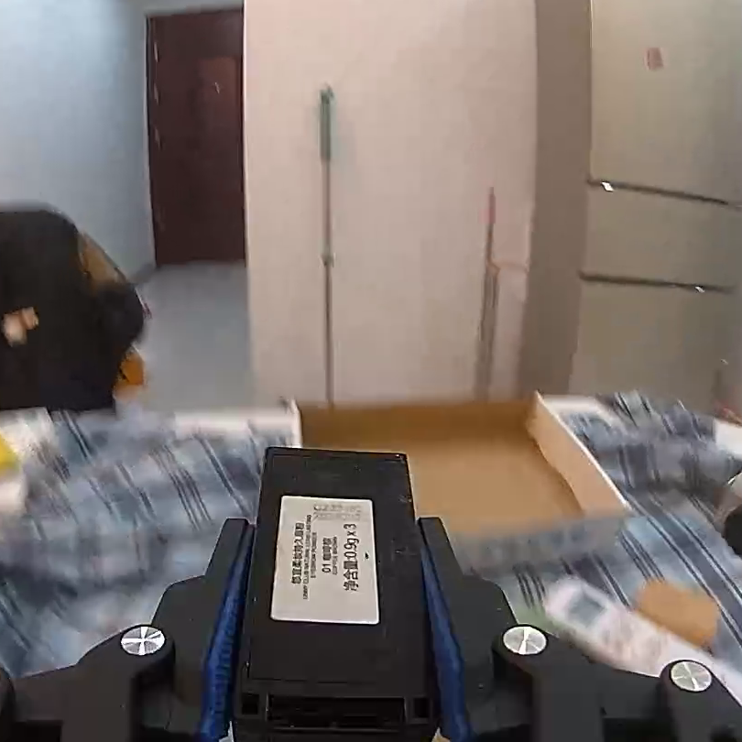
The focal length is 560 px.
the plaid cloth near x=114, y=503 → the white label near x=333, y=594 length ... 343 millimeters
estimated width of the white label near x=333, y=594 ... 19 millimeters
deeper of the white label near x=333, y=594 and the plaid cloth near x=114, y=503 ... The plaid cloth
